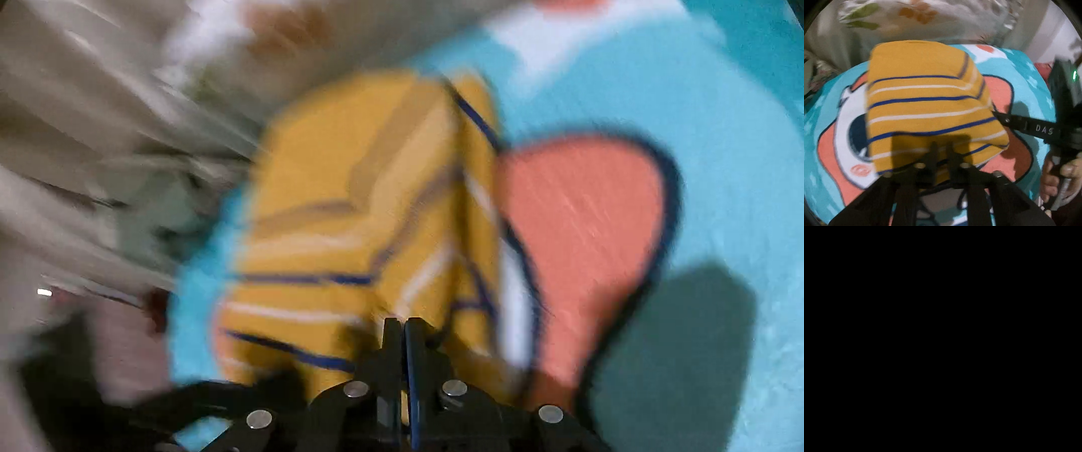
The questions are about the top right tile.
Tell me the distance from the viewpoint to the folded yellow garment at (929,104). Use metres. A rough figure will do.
0.13
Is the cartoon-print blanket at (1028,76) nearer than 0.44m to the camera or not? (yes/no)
Yes.
